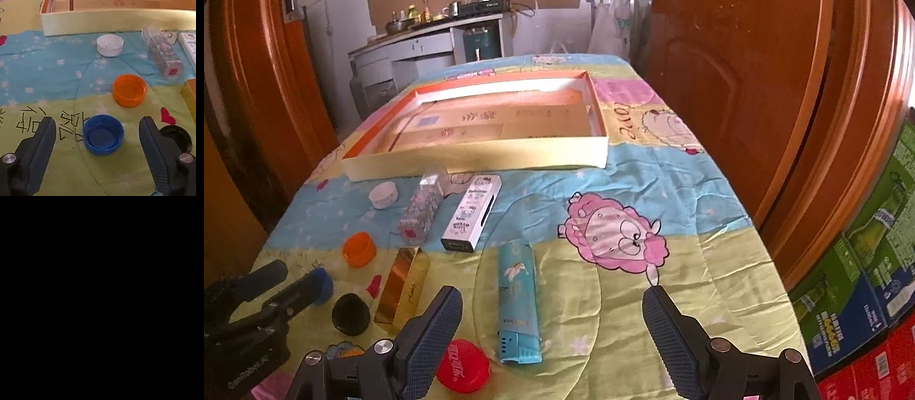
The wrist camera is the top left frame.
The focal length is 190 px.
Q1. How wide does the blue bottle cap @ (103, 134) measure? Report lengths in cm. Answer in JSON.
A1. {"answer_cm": 3.1}

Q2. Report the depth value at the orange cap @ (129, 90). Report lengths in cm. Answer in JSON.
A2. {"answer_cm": 17.2}

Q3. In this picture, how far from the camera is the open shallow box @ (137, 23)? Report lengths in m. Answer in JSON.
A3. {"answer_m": 0.245}

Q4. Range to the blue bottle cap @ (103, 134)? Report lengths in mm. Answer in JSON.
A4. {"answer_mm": 143}

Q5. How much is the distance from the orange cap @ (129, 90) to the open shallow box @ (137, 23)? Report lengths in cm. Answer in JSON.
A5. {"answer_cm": 11.1}

